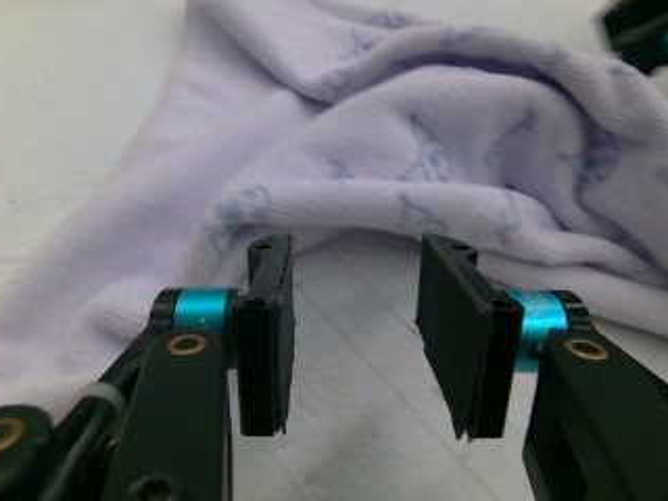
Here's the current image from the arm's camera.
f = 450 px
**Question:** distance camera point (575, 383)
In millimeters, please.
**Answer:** I'd estimate 65 mm.

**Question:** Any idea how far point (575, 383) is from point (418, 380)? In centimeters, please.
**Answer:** Roughly 7.8 cm in a straight line.

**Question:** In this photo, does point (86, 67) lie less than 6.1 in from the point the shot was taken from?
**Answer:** no

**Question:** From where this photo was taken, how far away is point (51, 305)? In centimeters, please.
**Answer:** 11.4 cm.

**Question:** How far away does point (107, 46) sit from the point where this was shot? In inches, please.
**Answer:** That's 8.6 in.

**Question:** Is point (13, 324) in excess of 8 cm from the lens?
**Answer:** yes

